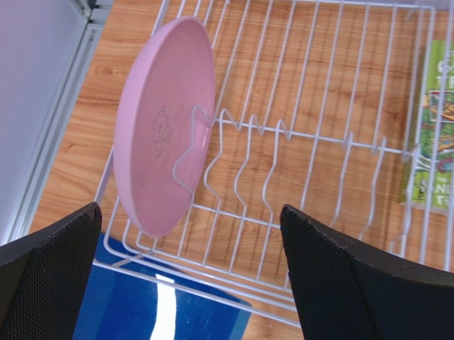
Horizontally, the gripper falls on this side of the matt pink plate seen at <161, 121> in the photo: right
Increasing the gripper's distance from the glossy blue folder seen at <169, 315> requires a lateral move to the right.
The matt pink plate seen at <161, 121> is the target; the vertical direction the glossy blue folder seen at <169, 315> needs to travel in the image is up.
